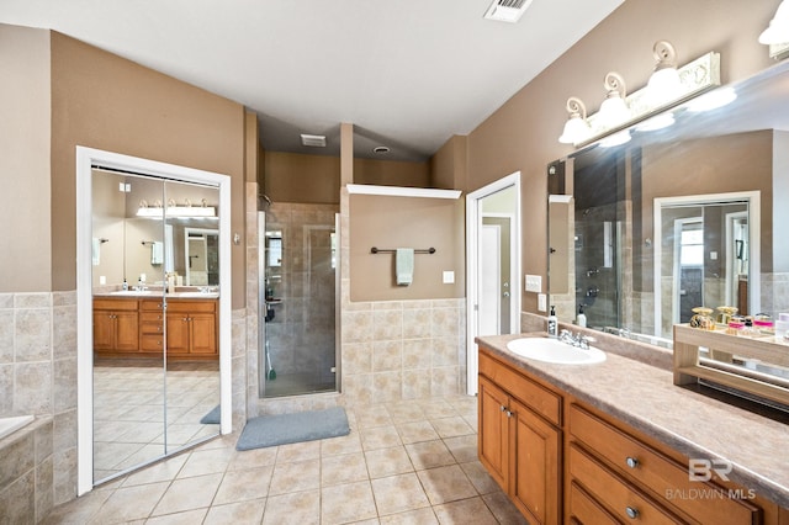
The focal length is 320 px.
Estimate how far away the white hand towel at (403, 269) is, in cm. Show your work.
Edge pixels: (404, 248), (404, 285)
Real size: about 37.4 cm
Apparent size = 285 - 248 = 37 px
Distance from the camera = focal length * real size / apparent size = 320 * 37.4 / 37 = 323.5 cm
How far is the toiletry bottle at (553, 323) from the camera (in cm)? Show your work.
Edge pixels: (552, 305), (552, 337)
Real size: about 19.8 cm
Apparent size = 337 - 305 = 32 px
Distance from the camera = focal length * real size / apparent size = 320 * 19.8 / 32 = 198.0 cm
